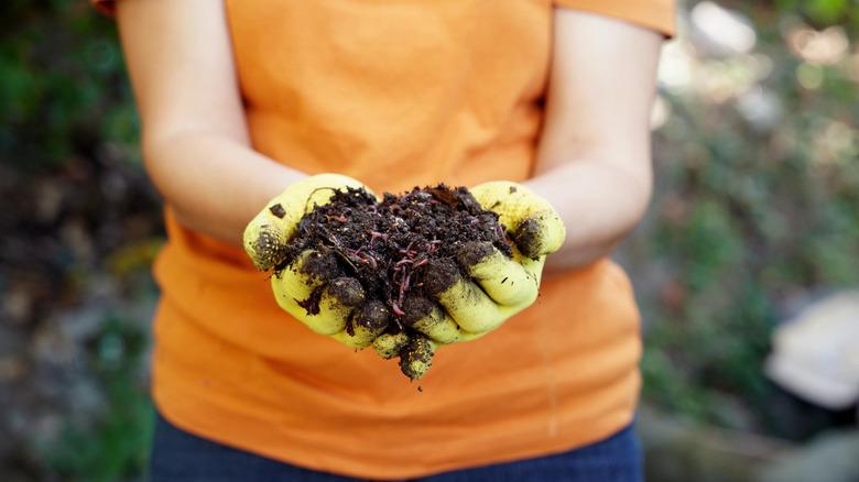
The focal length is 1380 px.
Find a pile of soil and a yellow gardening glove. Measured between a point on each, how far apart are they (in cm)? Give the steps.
Pile of soil: pixel (394, 248), depth ≈ 88.8 cm
Yellow gardening glove: pixel (312, 266), depth ≈ 85.5 cm
Gap across the image ≈ 5.2 cm
Depth gap = 88.8 − 85.5 = 3.3 cm
Total distance = √(gap across the image² + depth gap²) = √(5.2² + 3.3²) = 6.2 cm
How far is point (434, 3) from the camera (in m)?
1.04
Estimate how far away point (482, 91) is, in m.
1.06
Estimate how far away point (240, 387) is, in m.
1.05
